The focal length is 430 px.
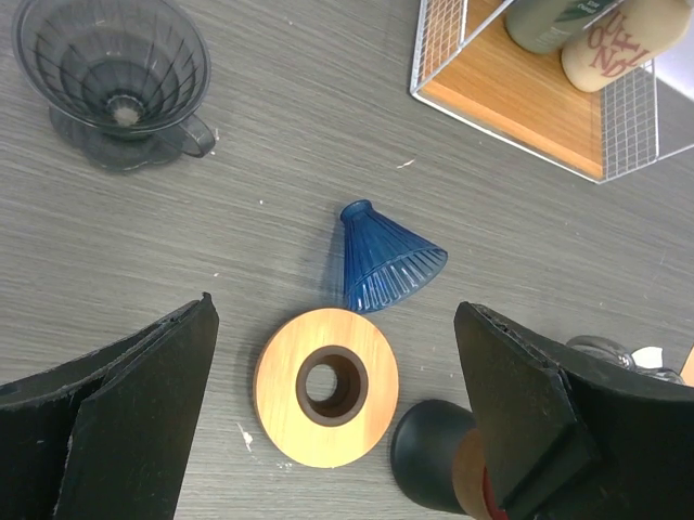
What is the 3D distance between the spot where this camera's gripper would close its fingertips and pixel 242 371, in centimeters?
20.4

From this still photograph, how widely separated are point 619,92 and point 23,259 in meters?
0.687

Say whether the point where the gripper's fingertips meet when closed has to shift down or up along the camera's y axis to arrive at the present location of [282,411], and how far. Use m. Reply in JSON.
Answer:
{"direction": "down", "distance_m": 0.090}

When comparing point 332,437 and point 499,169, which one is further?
point 499,169

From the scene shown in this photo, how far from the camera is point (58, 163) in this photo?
0.299 metres

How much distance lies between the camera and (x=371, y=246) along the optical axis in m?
0.330

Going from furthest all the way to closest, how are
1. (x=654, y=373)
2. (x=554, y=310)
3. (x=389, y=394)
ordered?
1. (x=554, y=310)
2. (x=654, y=373)
3. (x=389, y=394)

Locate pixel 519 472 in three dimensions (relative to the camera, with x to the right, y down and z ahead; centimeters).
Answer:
(4.0, 4.9, 9.7)

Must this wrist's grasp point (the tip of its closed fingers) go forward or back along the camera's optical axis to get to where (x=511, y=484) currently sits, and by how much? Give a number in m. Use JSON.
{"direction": "back", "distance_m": 0.047}

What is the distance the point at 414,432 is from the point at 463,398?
79 mm

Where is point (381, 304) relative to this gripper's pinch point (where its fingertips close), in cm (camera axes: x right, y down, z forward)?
(3.3, 2.0, 23.4)

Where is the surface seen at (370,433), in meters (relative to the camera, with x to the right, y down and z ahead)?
(0.017, 0.135, 0.333)

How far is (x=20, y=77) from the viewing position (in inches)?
11.78

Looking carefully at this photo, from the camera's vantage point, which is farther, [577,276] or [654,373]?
[577,276]

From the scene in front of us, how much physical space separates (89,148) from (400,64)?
0.316 meters

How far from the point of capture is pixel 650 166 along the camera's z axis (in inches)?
24.86

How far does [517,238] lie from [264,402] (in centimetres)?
33.3

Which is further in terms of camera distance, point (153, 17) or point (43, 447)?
point (153, 17)

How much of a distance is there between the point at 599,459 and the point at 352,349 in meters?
0.277

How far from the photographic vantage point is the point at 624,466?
6.4 cm

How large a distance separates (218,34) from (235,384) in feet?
0.982

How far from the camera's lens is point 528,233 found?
1.609 feet

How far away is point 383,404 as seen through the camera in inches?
13.50

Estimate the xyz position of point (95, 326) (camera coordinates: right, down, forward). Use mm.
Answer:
(-173, 44, 290)

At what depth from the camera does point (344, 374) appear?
1.148 feet

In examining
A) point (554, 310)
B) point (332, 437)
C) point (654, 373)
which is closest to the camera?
point (332, 437)

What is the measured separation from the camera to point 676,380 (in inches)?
15.38
